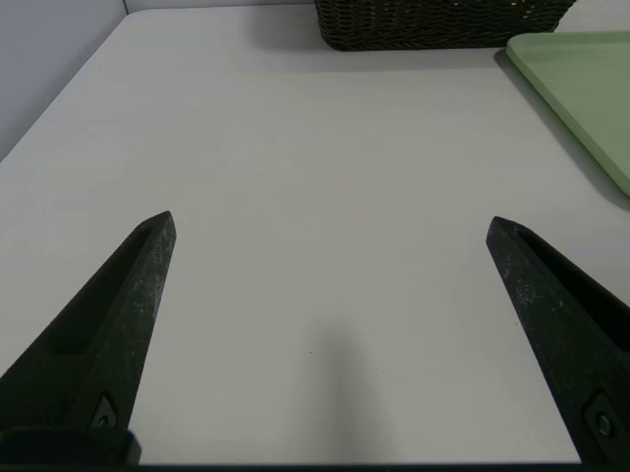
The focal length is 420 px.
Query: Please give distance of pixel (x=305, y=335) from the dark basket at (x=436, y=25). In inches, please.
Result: roughly 14.0 inches
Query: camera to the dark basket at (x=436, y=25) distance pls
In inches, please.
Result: roughly 16.4 inches
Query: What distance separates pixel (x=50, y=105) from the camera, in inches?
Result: roughly 14.3 inches
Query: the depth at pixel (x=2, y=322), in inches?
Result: roughly 8.0 inches
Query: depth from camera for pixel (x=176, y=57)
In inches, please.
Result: roughly 17.1 inches
